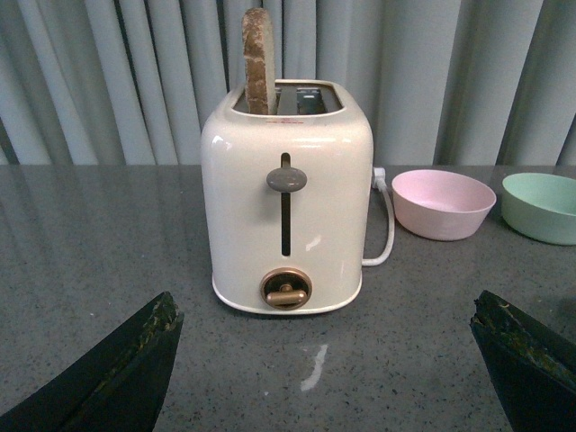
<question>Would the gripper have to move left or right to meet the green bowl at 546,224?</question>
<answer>Right</answer>
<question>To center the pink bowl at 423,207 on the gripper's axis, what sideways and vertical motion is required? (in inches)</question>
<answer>Right: 5.5 inches, down: 4.5 inches</answer>
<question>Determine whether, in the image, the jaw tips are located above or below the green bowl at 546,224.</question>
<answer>Below</answer>
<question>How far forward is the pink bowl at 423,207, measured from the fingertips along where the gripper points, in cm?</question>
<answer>26.9 centimeters</answer>
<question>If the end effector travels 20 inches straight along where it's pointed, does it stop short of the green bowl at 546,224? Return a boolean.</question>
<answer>False</answer>
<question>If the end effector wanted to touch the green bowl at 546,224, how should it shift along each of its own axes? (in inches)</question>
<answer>Right: 11.0 inches, down: 5.2 inches, forward: 10.3 inches</answer>
